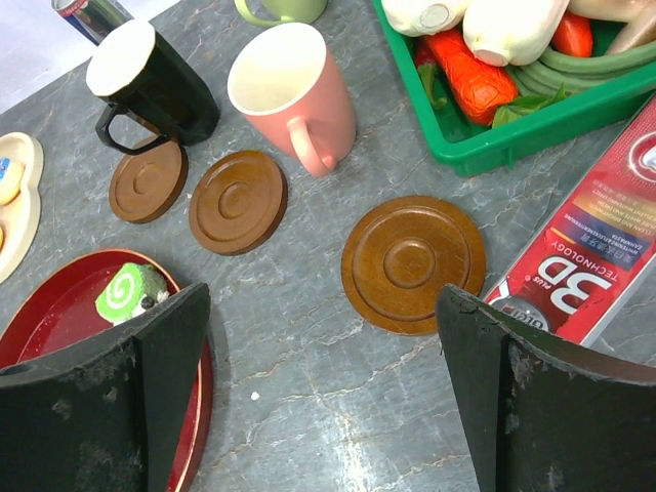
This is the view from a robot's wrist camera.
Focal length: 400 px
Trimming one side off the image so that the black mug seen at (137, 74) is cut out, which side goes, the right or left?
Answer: left
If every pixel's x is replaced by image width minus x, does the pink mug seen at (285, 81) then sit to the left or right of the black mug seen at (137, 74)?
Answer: left
